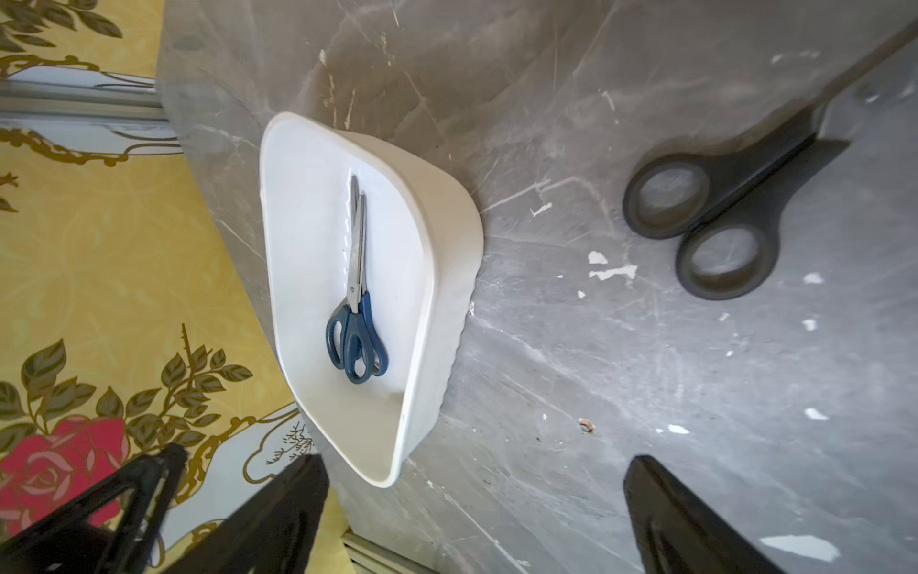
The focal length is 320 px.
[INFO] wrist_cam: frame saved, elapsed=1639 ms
1. How far laterally do the gripper fingers have to travel to be aligned with the black scissors seen at (715,218)? Answer in centimeters.
10.3 cm right, roughly.
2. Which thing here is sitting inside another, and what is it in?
Blue-handled scissors in a white container
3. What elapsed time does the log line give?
1639 ms
4. Approach-axis distance from fingertips to the black scissors seen at (715,218), please. Answer in centimeters.
7.0 cm ahead.
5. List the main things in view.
Black-handled scissors, blue-handled scissors, white container, grey marbled surface, yellow floral covering, dark gripper fingers
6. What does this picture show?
A gripper is over a grey marbled surface with black-handled scissors on it and a white container holding blue-handled scissors, beside a yellow floral covering.
